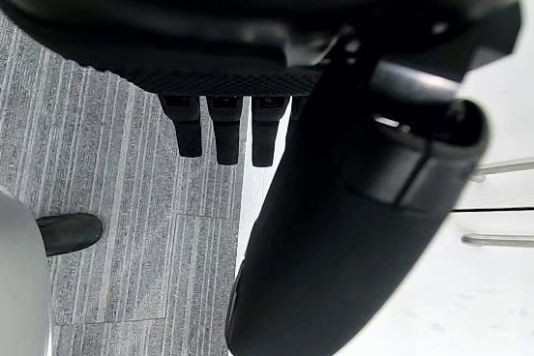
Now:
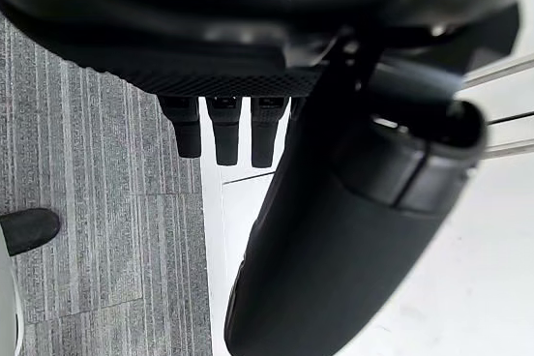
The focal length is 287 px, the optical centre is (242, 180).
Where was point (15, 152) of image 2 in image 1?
[76, 158]
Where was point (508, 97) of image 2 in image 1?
out of view
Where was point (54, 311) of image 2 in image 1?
[81, 316]
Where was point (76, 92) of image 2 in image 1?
[140, 110]
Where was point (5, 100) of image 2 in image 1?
[76, 110]
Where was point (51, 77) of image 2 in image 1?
[120, 94]
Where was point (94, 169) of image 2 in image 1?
[142, 183]
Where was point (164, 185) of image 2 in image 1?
[204, 207]
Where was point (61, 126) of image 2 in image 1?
[120, 139]
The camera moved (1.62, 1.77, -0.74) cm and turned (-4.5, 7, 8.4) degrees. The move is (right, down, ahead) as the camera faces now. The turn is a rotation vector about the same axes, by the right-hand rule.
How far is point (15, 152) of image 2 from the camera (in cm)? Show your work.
In image 1: (76, 158)
Lens distortion: small
Without the rotation = (76, 158) rotated by (4.5, -7, -8.4) degrees = (21, 162)
Parallax in y = 162 − 152 = 10 px
Pixels from centre = 162 − 180 = -18 px
Depth = (focal length × move down − pixels from centre × move ahead) / parallax = (287 × 1.77 − (-18) × (-0.74)) / 10 = (507.99 − 13.32) / 10 = 494.67 / 10 = 49.5 cm
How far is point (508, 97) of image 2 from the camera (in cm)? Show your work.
In image 1: out of view, so can't triangulate
Depth ≈ 23.4 cm
